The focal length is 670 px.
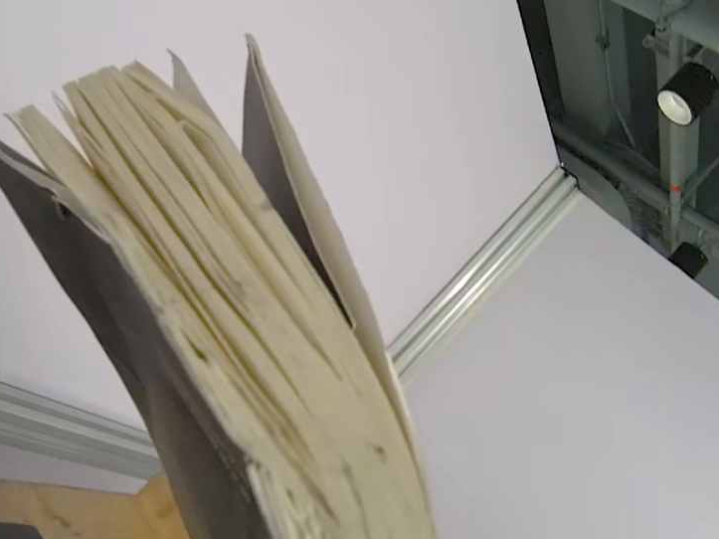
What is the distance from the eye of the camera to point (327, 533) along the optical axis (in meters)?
0.08

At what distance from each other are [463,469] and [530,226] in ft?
0.96

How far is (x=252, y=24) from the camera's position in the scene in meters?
0.49

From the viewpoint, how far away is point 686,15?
228.7cm

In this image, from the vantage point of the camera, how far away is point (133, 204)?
9.6 centimetres

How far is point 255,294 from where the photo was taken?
0.308 ft

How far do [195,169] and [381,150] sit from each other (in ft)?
1.81

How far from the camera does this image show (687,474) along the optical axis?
698 mm

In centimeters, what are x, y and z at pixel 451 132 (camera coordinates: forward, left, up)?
(69.2, -9.6, 13.0)

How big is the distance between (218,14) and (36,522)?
1.054 ft

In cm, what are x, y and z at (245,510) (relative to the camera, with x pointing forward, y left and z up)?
(8.9, 1.5, -3.0)

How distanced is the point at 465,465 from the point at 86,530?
0.48m

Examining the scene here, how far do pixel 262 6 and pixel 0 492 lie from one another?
1.106 feet

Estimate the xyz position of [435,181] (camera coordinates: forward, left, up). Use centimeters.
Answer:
(72.0, -8.2, 8.7)

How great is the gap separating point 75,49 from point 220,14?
99 millimetres

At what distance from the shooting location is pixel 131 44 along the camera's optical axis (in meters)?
0.45

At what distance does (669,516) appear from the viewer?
2.257 feet

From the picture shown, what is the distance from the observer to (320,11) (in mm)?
519
